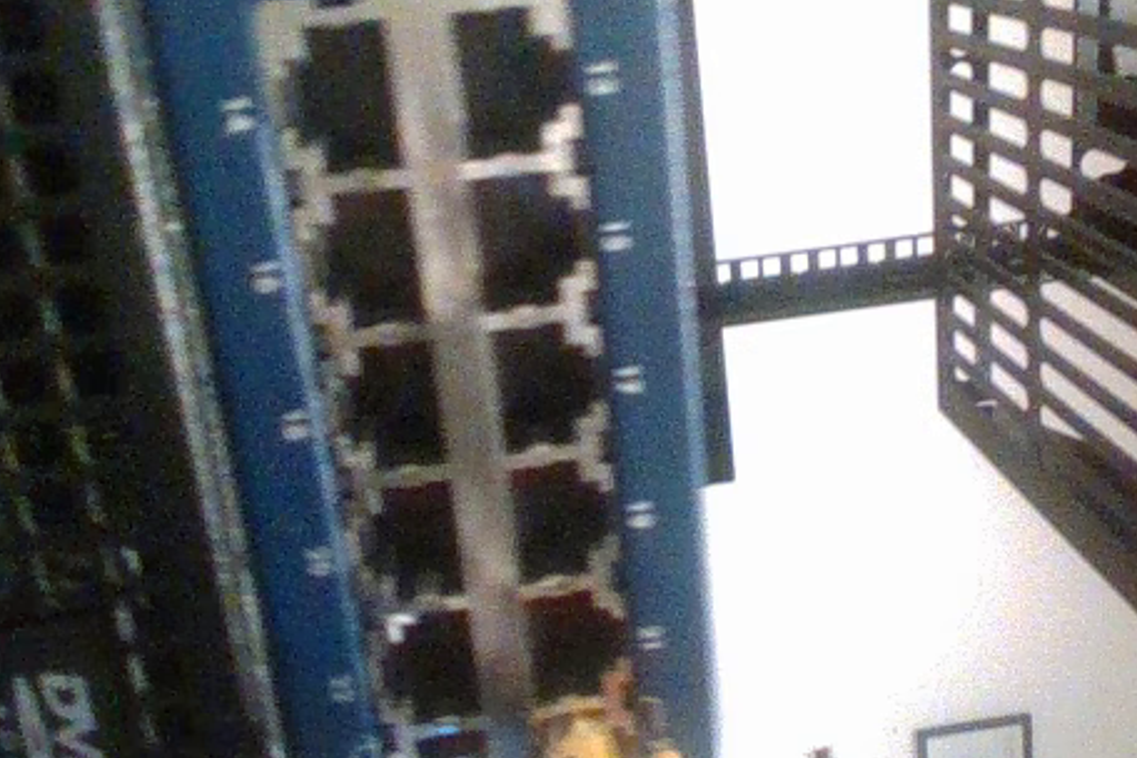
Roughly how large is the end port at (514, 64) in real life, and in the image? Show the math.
Actual size ~ 1.2 cm
Endpoints: (508, 8), (525, 154)
Size in pixels = sqrt((525 - 508)**2 + (154 - 8)**2) = 147 px
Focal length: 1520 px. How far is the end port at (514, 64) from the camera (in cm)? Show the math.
Depth = focal length * actual size / size in pixels = 1520 * 1.2 / 147 = 12.4 cm
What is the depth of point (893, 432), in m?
2.828
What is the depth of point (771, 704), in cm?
297.1
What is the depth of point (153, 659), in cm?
13.4
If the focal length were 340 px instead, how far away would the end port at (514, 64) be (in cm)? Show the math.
Depth = focal length * actual size / size in pixels = 340 * 1.2 / 147 = 2.8 cm
